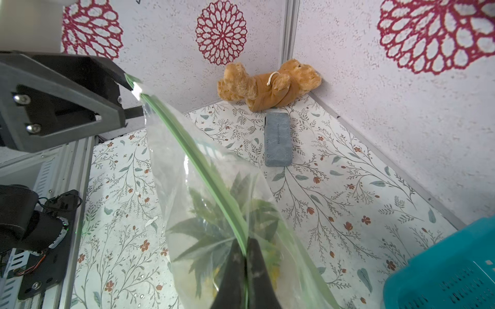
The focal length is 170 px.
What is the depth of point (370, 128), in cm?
48.3
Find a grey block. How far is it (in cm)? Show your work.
Position in the image: (277, 140)
Opposite edges: (264, 139), (291, 139)
Size in pixels = 291 − 264 = 27 px
True size ≈ 6.8 cm
Distance = focal length × true size / size in pixels = 170 × 6.8 / 27 = 42.8 cm
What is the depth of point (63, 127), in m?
0.13
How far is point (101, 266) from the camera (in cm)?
34.3
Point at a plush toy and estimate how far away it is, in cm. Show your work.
Position in the image: (267, 90)
Opposite edges: (217, 88), (320, 82)
Size in pixels = √((320 − 217)² + (88 − 82)²) = 103 px
True size ≈ 31.2 cm
Distance = focal length × true size / size in pixels = 170 × 31.2 / 103 = 51.5 cm
